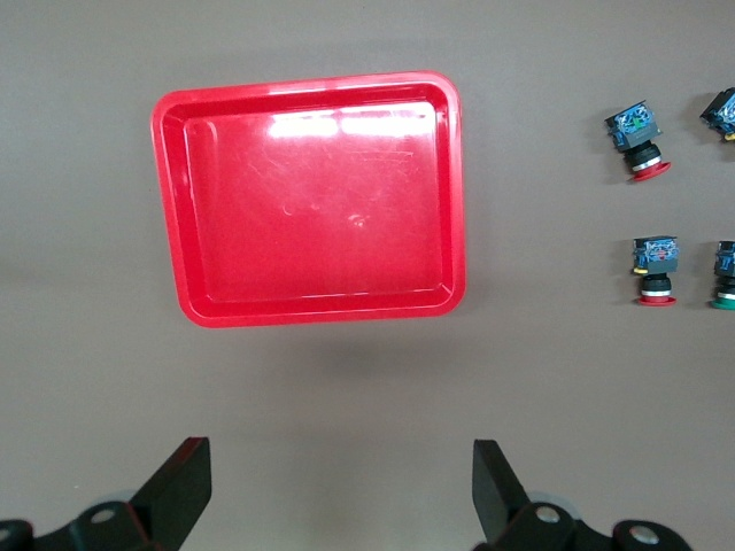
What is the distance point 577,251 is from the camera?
0.518 m

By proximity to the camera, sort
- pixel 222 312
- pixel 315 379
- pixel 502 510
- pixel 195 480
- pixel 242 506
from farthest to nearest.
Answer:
pixel 242 506 > pixel 315 379 > pixel 222 312 > pixel 195 480 > pixel 502 510

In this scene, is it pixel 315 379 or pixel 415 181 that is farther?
pixel 315 379

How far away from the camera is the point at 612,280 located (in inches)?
20.62

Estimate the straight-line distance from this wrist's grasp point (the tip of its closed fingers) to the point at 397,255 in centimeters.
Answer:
37.4

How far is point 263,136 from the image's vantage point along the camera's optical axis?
503 millimetres

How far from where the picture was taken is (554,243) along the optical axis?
51.7 cm

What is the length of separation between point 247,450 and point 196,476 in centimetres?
49.0

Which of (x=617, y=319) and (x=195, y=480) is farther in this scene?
(x=617, y=319)

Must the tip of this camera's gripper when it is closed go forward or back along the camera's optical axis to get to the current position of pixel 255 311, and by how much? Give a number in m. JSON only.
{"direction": "forward", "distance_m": 0.359}

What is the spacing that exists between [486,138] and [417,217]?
116 mm

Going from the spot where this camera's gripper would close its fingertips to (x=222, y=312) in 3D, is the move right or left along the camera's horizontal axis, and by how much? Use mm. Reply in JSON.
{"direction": "left", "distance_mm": 166}

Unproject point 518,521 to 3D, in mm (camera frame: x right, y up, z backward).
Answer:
(35, -57, -104)

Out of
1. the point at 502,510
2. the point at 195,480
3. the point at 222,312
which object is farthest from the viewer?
the point at 222,312

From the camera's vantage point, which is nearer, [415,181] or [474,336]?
[415,181]

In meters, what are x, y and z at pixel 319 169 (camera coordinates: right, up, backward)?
(-0.058, 0.127, -0.508)

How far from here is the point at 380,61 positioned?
483mm

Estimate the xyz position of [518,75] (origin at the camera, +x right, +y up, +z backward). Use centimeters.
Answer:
(16.0, 22.4, -48.1)

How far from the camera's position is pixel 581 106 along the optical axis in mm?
485

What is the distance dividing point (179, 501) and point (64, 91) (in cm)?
55.2

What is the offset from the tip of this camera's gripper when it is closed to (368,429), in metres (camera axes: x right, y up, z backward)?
(0.006, -0.131, -0.411)

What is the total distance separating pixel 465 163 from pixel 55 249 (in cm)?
50.4

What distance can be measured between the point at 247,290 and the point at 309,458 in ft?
0.780

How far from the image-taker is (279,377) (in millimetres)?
564

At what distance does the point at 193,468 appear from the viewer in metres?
0.137

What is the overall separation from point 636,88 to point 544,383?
13.89 inches

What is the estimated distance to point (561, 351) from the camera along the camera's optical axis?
54.4cm
